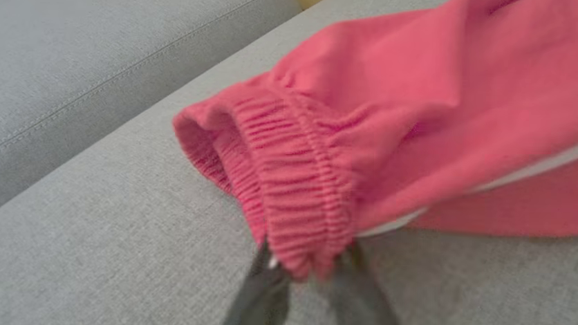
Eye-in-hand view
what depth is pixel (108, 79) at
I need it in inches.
16.5 in.
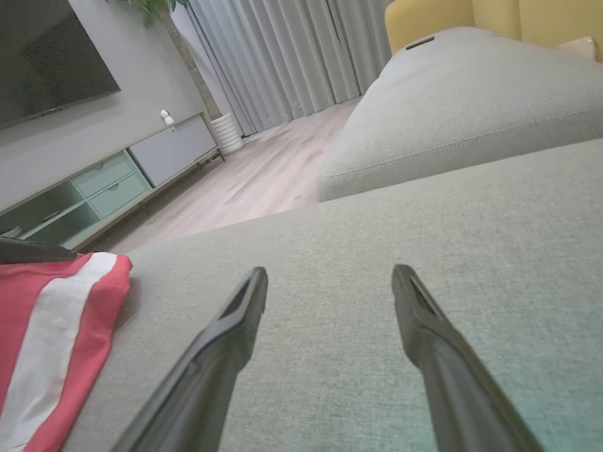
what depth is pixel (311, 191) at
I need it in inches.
59.1 in.
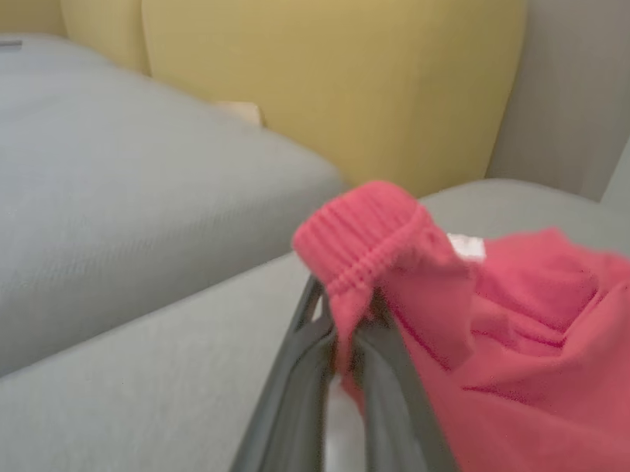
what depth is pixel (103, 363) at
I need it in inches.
9.5 in.
